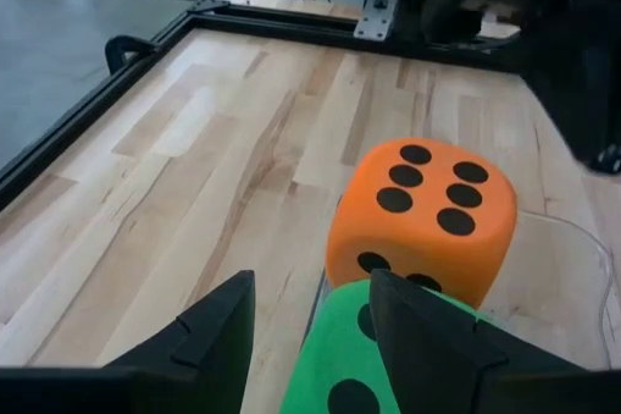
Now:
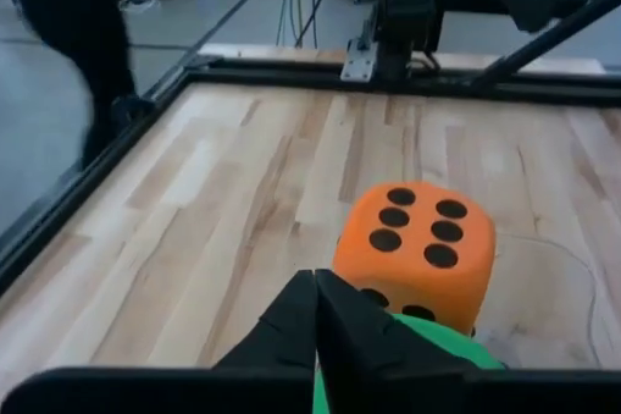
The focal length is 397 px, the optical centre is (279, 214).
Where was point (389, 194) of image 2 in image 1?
[402, 151]
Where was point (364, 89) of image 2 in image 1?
[376, 50]
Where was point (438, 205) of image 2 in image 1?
[456, 167]
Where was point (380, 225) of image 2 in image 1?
[389, 183]
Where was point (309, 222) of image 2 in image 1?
[307, 183]
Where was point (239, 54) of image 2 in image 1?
[248, 2]
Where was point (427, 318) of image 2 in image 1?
[434, 288]
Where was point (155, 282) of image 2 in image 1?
[140, 233]
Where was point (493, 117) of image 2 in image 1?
[511, 90]
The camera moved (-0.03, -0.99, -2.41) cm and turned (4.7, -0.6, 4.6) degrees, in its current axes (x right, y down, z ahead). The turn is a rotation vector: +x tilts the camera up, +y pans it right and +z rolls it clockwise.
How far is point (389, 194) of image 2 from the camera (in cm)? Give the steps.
Same point in image 1: (402, 151)
Lens distortion: small
With the camera's turn undone = (402, 151) rotated by (-4.7, 0.6, -4.6) degrees = (401, 174)
Parallax in y = 174 - 194 = -20 px
Pixels from centre = 174 - 214 = -40 px
Depth = (focal length * move down - pixels from centre * move ahead) / parallax = (397 * (-0.99) - (-40) * (-2.41)) / (-20) = (-393.03 - 96.4) / (-20) = -489.43 / (-20) = 24.5 cm
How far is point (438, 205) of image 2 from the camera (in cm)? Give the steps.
Same point in image 1: (456, 167)
Lens distortion: small
With the camera's turn undone = (456, 167) rotated by (-4.7, 0.6, -4.6) degrees = (457, 185)
Parallax in y = 185 - 205 = -20 px
Pixels from centre = 185 - 214 = -29 px
Depth = (focal length * move down - pixels from centre * move ahead) / parallax = (397 * (-0.99) - (-29) * (-2.41)) / (-20) = (-393.03 - 69.89) / (-20) = -462.92 / (-20) = 23.1 cm
